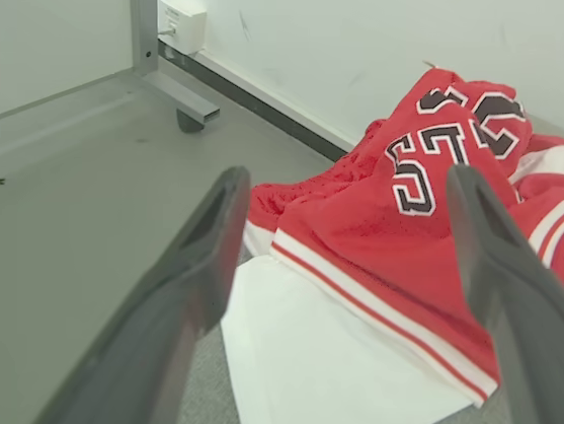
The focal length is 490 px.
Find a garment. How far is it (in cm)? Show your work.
Pixel: (347, 229)
Endpoints: (354, 149), (480, 404)
Size in the image = √((480 - 354)² + (404 - 149)²) = 284 px
True size ≈ 19.6 cm
Depth = focal length · true size / size in the image = 490 · 19.6 / 284 = 33.8 cm
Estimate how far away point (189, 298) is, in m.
0.079
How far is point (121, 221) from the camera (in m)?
0.794
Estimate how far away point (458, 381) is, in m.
0.275
